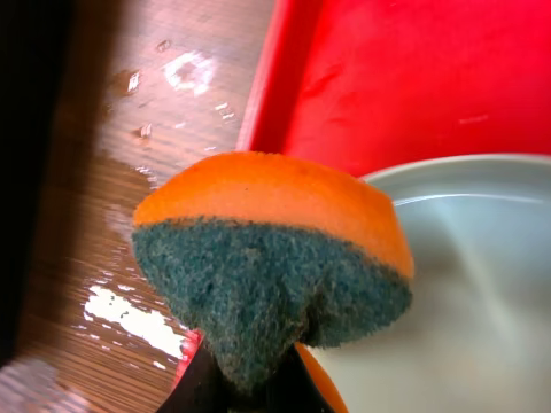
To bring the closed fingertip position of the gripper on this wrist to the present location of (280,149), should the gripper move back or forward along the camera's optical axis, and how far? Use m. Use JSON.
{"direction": "forward", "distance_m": 0.049}

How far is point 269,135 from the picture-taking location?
14.0cm

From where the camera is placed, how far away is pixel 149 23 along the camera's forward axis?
151 mm

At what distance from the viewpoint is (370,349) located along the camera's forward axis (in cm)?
14.5

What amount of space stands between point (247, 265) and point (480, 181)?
0.099m

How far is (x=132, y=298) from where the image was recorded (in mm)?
165

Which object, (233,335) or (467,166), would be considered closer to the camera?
(233,335)

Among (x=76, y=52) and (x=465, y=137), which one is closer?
(x=465, y=137)

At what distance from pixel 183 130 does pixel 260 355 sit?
0.109 metres

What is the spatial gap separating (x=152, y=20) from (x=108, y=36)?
2.1 centimetres

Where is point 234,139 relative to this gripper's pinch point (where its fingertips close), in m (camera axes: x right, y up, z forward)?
(-0.009, 0.061, 0.054)

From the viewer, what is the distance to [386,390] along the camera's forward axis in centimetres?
14.6

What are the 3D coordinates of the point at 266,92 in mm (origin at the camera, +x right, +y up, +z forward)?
(-3, 41, 135)

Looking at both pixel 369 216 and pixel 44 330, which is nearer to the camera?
pixel 369 216

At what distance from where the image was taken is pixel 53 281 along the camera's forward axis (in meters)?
0.172

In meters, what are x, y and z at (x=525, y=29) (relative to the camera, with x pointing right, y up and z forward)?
(0.081, 0.058, 0.126)

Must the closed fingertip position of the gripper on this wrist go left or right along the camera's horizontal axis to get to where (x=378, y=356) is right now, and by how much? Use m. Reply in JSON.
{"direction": "right", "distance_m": 0.047}

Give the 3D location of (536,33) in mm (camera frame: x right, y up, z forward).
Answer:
(84, 56, 125)

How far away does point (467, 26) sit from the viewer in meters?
0.129

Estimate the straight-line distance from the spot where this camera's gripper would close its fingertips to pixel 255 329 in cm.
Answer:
2.8

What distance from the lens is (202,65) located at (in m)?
0.149

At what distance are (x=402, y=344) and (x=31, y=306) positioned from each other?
17.2 centimetres

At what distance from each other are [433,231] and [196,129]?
9.9 centimetres

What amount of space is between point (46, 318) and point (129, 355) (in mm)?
47

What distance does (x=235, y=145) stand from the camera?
0.490 ft

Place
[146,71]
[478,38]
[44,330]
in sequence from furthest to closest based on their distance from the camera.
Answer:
[44,330] → [146,71] → [478,38]

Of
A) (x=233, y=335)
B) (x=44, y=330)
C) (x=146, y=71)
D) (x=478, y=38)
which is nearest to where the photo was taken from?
(x=233, y=335)
